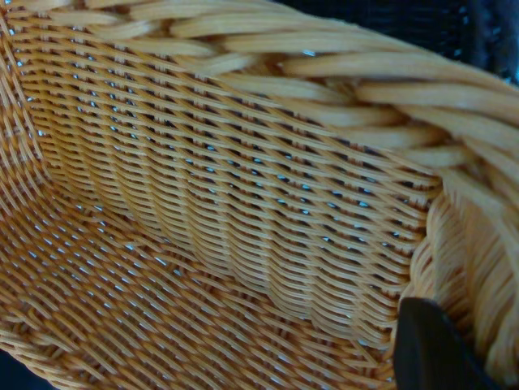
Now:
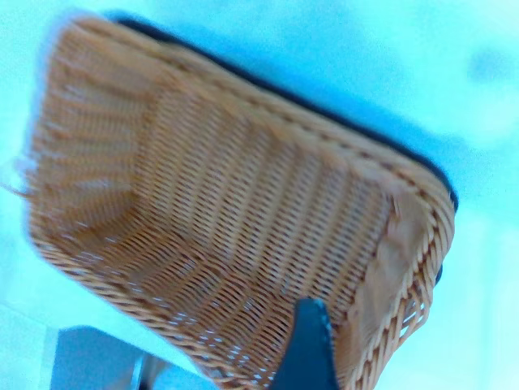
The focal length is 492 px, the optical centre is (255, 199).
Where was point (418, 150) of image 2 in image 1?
out of view
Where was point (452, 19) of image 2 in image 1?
out of view
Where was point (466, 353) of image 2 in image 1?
out of view
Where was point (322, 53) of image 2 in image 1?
out of view
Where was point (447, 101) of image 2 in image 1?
out of view
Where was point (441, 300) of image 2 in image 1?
out of view
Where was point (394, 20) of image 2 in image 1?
out of view
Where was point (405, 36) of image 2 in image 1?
out of view
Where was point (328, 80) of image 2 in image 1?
out of view
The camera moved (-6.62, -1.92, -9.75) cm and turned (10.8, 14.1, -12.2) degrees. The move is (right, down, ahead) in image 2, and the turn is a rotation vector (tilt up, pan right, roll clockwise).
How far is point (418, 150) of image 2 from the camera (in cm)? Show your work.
In image 1: out of view, so can't triangulate
Depth by eye ≈ 39.7 cm
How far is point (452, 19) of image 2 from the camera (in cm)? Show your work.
In image 1: out of view, so can't triangulate
Depth by eye ≈ 37.0 cm
